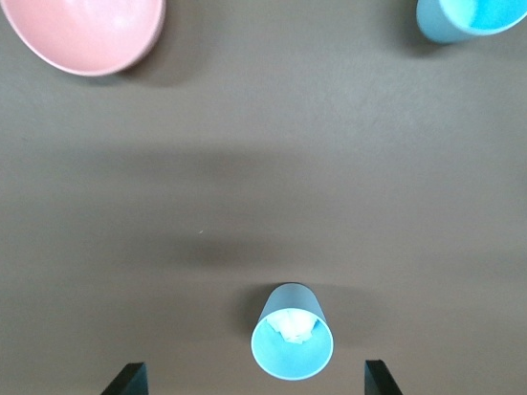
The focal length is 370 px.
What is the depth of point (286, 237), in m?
0.40
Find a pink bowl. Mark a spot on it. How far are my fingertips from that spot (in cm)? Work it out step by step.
Where the fingertips would meet: pixel (257, 365), depth ≈ 16.4 cm
Pink bowl: pixel (86, 37), depth ≈ 33.7 cm
Forward = object depth - fingertip depth = 33.7 - 16.4 = 17.3 cm
Right of the fingertips ≈ -16.9 cm
Down from the fingertips ≈ -23.8 cm
Straight-line distance = √(forward² + right² + down²) = √(17.3² + (-16.9)² + (-23.8)²) = 33.9 cm
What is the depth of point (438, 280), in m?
0.41
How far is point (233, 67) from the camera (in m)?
0.35
